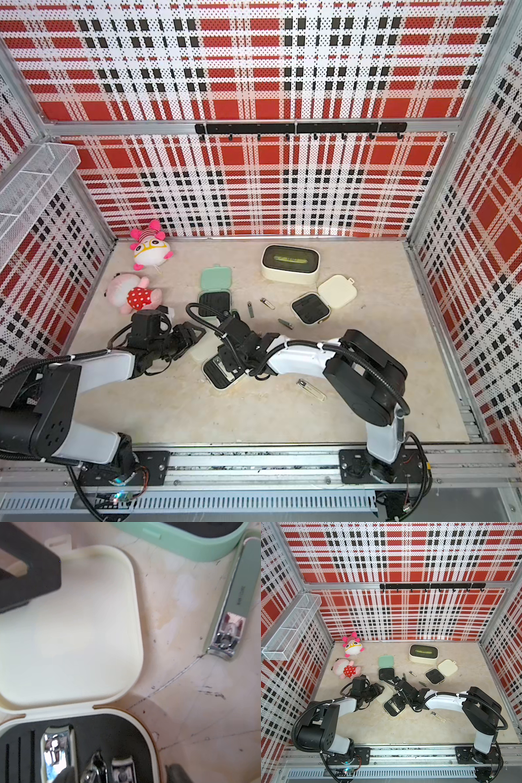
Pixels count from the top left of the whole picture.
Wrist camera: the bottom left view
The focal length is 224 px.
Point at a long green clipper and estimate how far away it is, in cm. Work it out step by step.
Location: (235, 601)
Edge pixels: (218, 656), (258, 531)
Span in the image = sqrt((258 - 218)^2 + (656 - 531)^2) = 131 px
Real span ≈ 8.7 cm
Depth = focal length * real span / span in the image = 224 * 8.7 / 131 = 14.9 cm
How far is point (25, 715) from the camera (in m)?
0.139
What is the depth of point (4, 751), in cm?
13.6
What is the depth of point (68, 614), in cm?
16.1
